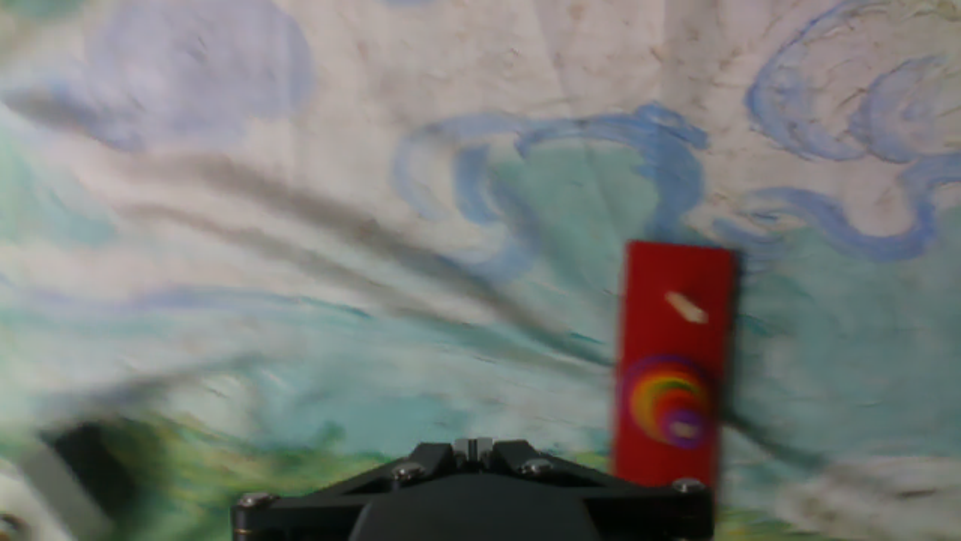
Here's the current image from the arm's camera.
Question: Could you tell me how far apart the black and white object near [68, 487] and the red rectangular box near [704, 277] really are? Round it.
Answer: The distance from the black and white object near [68, 487] to the red rectangular box near [704, 277] is 41 cm.

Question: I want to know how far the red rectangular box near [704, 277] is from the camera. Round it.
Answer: The red rectangular box near [704, 277] has a depth from the camera of 38 cm.

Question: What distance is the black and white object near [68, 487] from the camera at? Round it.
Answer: The black and white object near [68, 487] sits 43 cm from the camera.

